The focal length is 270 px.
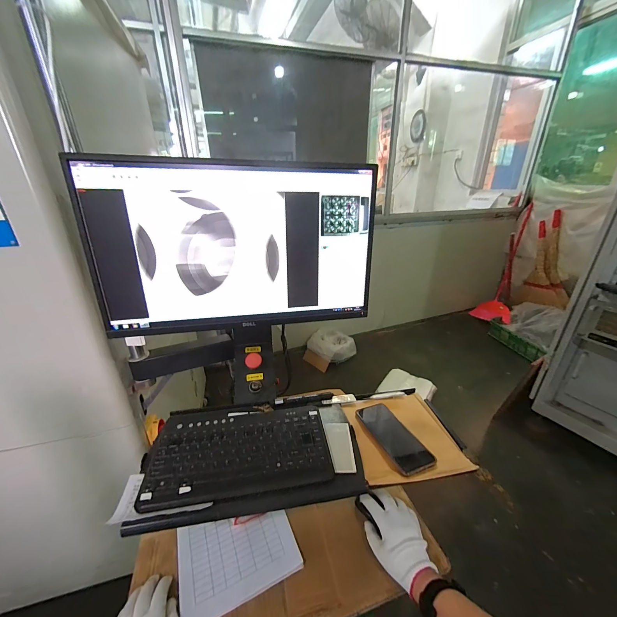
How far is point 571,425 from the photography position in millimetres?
1364

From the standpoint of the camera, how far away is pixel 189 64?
1405 millimetres

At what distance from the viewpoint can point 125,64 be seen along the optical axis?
43.29 inches

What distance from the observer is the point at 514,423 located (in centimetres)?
152.8

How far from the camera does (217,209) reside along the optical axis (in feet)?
1.70

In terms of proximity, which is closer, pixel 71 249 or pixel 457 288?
pixel 71 249

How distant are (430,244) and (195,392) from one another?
2.09 m

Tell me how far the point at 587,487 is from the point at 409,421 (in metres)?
1.43

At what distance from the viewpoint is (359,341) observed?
217.2 cm

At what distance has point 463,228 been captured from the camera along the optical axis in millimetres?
2242

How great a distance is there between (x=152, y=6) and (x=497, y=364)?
2874 millimetres

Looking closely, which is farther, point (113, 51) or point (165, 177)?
point (113, 51)

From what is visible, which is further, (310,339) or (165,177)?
(310,339)

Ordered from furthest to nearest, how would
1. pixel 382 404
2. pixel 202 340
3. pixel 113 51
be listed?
1. pixel 113 51
2. pixel 202 340
3. pixel 382 404

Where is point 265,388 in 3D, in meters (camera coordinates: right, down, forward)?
(-0.106, 0.199, 0.680)

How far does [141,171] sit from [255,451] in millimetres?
534

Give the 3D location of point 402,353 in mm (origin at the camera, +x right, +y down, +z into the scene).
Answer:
(716, 338, 2080)

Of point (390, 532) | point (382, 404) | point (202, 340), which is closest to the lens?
point (390, 532)

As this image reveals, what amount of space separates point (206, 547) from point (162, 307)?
47.9 centimetres

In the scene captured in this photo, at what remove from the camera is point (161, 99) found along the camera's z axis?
1.44 m

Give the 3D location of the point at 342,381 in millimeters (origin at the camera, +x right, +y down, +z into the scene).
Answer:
(260, 559, 2089)

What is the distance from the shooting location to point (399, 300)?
256.8 cm

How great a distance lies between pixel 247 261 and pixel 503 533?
1.43m
